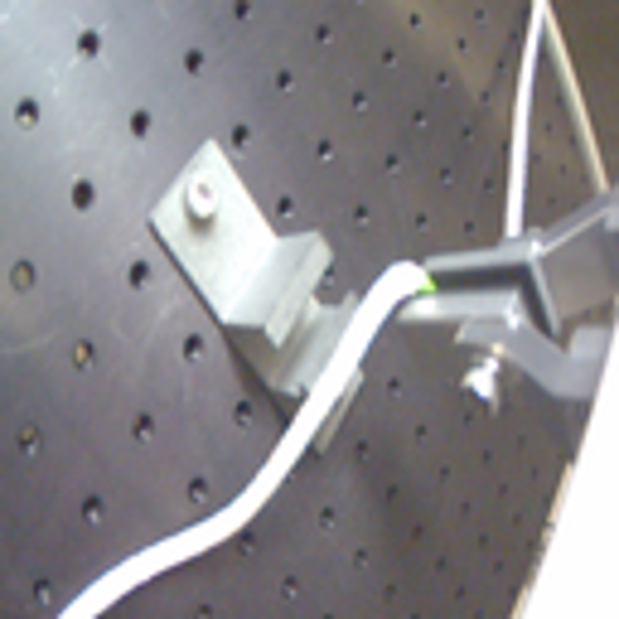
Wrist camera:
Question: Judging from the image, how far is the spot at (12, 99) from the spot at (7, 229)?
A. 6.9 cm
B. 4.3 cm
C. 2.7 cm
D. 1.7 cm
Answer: C

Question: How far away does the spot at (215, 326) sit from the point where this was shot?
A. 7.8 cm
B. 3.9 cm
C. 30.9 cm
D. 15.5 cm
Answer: D

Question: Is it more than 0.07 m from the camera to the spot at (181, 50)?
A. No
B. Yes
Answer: B

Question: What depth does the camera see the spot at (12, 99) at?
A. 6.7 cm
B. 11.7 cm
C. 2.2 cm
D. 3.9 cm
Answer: B

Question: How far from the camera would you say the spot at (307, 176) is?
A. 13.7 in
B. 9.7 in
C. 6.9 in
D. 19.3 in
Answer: C

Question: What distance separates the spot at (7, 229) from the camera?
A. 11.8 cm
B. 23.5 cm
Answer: A

